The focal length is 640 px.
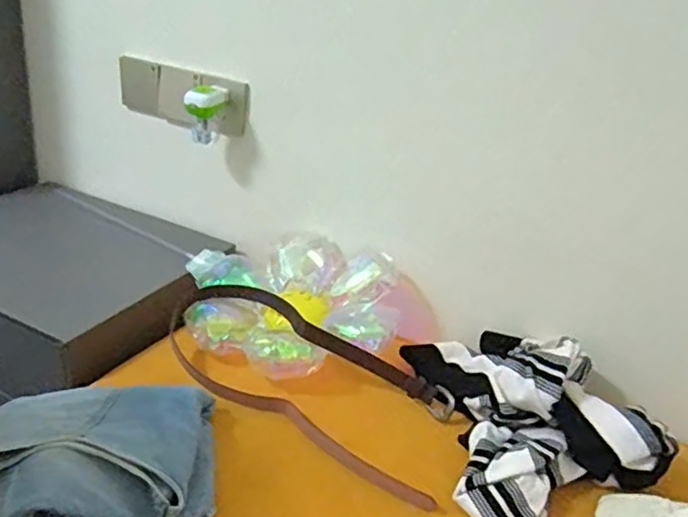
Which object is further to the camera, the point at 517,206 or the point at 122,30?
the point at 122,30

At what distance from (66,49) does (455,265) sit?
841 mm

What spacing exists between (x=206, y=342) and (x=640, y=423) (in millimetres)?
528

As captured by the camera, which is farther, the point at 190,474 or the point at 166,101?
the point at 166,101

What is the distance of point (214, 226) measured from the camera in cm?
113.6

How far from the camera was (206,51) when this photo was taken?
122.3cm

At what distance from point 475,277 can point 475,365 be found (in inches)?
7.58

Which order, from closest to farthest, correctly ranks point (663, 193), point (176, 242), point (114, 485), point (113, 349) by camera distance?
1. point (114, 485)
2. point (113, 349)
3. point (663, 193)
4. point (176, 242)

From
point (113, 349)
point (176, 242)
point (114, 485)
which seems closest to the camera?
point (114, 485)

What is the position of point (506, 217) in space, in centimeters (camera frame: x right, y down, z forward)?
(26.2, -6.5, 108.3)

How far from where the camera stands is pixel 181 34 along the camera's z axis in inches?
47.48

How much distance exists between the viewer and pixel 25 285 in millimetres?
1064

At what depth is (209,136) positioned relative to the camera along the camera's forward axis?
100.2 centimetres

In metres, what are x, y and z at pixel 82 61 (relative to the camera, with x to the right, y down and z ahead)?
(-0.508, -0.381, 1.210)

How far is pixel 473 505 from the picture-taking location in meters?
0.68

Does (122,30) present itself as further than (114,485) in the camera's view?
Yes

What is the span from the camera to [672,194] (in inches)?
40.90

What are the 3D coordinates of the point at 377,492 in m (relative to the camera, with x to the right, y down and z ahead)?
(0.035, 0.254, 0.691)

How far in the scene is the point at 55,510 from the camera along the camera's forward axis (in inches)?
21.48

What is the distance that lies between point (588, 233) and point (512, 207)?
125mm

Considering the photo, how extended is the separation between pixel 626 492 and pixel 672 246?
1.515 ft

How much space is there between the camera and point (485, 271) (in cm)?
107.8

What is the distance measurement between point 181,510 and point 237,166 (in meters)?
0.63
